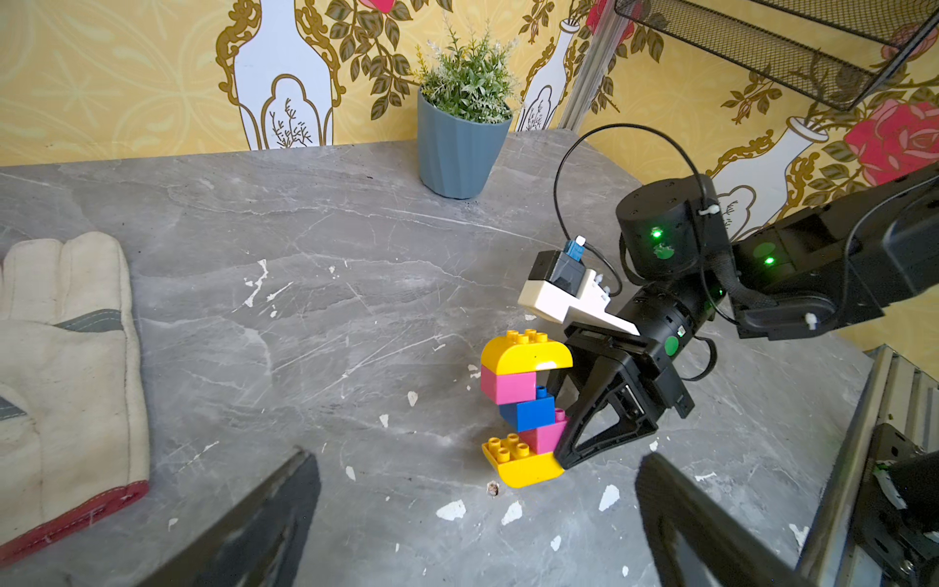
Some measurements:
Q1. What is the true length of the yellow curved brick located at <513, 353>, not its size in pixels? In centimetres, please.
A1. End to end, the yellow curved brick located at <513, 353> spans about 5.8 centimetres.

